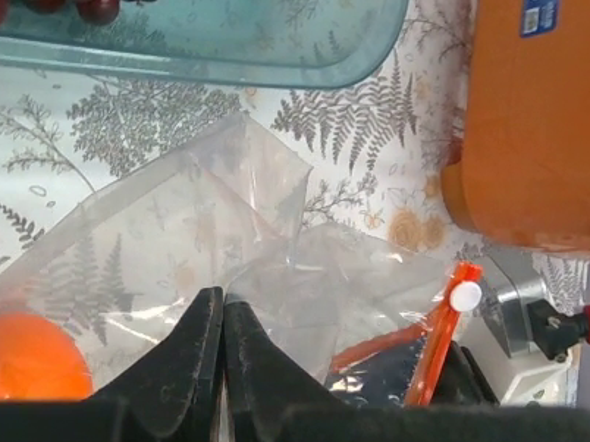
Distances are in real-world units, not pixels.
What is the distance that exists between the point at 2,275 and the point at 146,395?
0.222 metres

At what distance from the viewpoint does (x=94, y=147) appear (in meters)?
0.296

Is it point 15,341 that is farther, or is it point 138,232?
point 138,232

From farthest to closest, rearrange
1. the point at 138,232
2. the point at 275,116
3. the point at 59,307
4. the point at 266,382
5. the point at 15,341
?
the point at 275,116, the point at 138,232, the point at 59,307, the point at 15,341, the point at 266,382

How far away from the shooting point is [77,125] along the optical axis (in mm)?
289

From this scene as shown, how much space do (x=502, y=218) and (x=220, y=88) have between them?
0.259 meters

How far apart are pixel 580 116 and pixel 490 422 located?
17.30 inches

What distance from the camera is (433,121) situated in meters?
0.505

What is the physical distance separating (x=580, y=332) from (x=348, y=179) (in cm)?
20.2

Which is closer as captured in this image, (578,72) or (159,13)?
(159,13)

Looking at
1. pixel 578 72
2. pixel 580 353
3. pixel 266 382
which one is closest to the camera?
pixel 266 382

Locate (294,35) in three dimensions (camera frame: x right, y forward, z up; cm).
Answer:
(-0.1, 39.2, 12.4)

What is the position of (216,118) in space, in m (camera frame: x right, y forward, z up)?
(-0.048, 0.350, 0.063)

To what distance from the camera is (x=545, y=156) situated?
0.439m

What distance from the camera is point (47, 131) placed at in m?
0.278

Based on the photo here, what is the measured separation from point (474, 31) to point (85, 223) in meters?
0.375

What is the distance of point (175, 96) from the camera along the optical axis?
329mm

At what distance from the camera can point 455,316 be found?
28.6cm

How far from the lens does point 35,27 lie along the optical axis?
27.2 centimetres

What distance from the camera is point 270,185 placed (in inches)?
14.91

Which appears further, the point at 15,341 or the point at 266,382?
the point at 15,341

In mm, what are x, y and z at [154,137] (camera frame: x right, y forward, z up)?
(-80, 321, 47)

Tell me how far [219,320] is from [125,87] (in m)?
0.224
